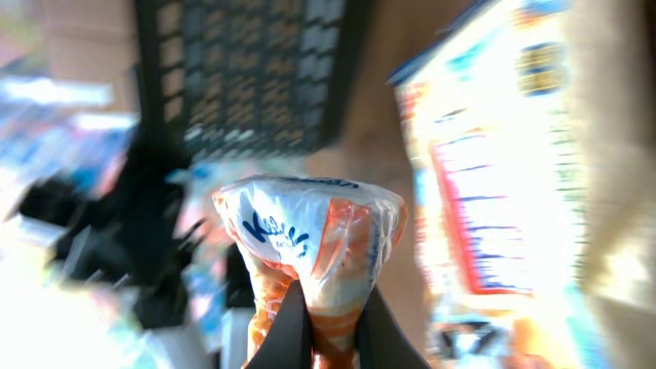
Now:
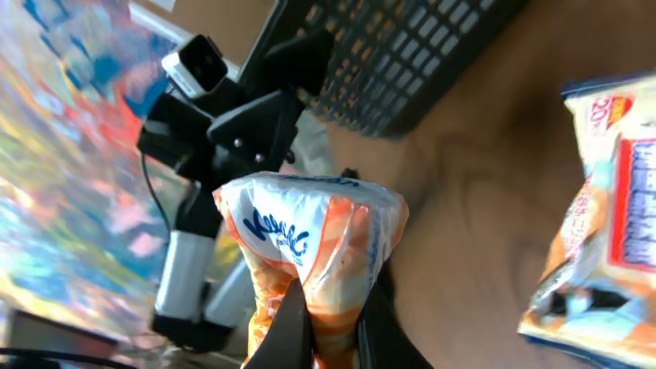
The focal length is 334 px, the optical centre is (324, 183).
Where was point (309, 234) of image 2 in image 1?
moved
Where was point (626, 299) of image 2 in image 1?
[499, 332]
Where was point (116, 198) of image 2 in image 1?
hidden
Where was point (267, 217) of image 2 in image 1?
moved
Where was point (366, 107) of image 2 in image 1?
[282, 135]
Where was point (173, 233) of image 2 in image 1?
[145, 335]
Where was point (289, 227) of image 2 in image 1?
moved
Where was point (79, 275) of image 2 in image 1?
hidden
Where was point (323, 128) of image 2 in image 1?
hidden
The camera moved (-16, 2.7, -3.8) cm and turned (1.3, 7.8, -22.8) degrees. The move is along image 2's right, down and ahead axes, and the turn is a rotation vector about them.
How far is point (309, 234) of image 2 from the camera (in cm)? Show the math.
Same point in image 1: it moved, so can't triangulate
Depth by eye ~ 7.9 cm
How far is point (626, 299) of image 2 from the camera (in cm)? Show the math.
Same point in image 1: (499, 332)
Lens distortion: small
Without the rotation = (499, 332) rotated by (-1.3, -7.8, 22.8) degrees = (379, 380)
Disparity in x = 379 - 626 = -247 px
Pixels from centre = 379 - 324 = 55 px
Depth = (focal length * move right - pixels from centre * move ahead) / disparity = (334 * (-16) - 55 * (-3.8)) / (-247) = (-5344 - (-209)) / (-247) = -5135 / (-247) = 20.8 cm
